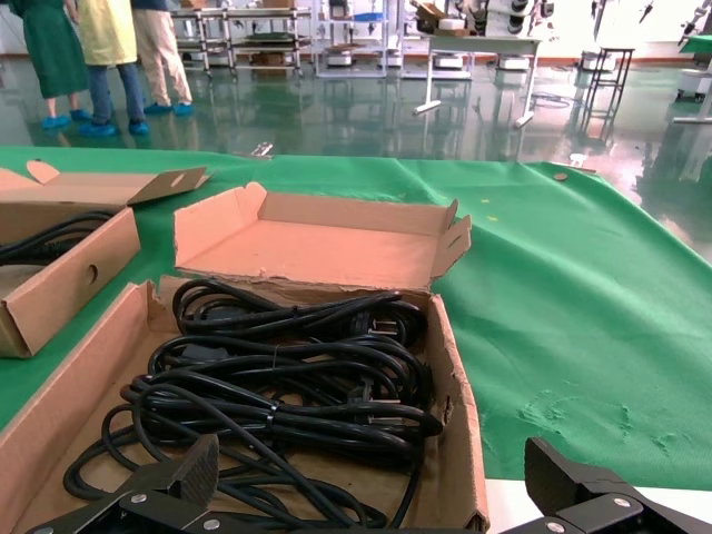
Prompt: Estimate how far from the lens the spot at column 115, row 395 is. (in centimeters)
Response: Around 30.8 cm.

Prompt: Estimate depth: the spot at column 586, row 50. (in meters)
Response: Around 3.898 m.

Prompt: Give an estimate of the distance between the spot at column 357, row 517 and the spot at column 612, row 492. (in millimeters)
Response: Approximately 167 mm.

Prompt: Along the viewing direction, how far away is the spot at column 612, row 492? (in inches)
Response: It's 4.2 in away.

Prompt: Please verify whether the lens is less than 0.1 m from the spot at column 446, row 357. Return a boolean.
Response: False

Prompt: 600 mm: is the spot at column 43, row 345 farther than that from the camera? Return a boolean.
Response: False

